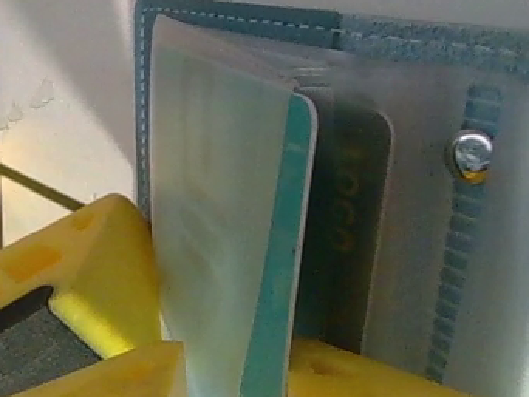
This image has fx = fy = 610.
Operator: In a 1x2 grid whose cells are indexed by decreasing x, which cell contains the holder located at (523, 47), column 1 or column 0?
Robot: column 0
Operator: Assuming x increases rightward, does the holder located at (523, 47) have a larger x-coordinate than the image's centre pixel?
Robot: yes
